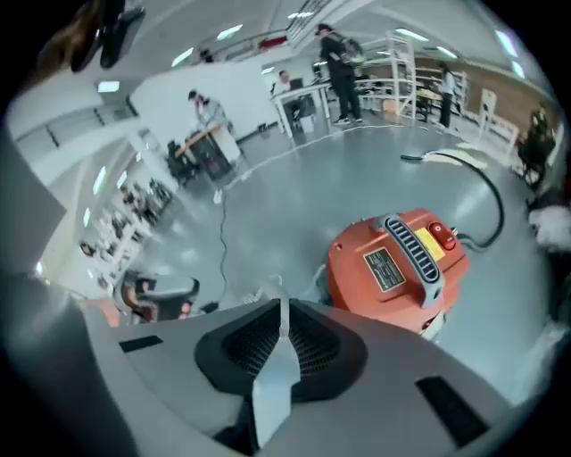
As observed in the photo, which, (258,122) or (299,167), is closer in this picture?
(299,167)

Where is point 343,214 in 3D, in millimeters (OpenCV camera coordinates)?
(340, -114, 762)

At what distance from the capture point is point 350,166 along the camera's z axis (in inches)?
40.81

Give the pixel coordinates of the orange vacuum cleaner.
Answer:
(396, 267)

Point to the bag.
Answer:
(276, 365)

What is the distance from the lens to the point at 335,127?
180.3 centimetres

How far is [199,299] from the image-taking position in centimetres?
76.4

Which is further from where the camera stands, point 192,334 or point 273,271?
point 273,271

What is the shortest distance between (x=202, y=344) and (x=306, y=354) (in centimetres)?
7.6

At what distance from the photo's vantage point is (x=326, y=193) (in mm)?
931

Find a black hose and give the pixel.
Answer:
(501,211)

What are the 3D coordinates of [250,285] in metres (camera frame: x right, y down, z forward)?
(-0.193, 0.280, 0.703)

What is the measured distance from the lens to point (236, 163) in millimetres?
2248

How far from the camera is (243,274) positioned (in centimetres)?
76.5

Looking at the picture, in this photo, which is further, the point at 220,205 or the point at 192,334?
the point at 220,205

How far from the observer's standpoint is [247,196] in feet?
4.31

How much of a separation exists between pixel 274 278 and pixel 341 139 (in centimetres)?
178.3

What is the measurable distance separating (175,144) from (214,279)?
144.81 inches

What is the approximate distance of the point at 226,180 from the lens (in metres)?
1.88

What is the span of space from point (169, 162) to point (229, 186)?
2.71 meters
